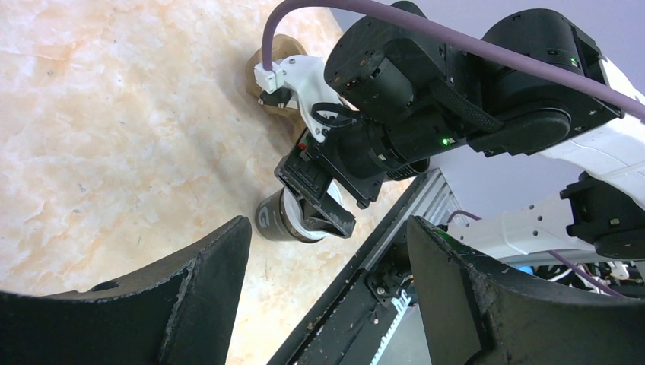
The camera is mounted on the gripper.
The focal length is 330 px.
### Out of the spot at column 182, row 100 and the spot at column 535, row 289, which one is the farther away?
The spot at column 182, row 100.

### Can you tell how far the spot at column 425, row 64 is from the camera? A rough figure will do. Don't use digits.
Eight inches.

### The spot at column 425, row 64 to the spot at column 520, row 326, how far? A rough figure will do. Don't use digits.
Seven inches.

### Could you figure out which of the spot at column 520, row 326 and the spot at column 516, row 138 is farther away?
The spot at column 516, row 138.

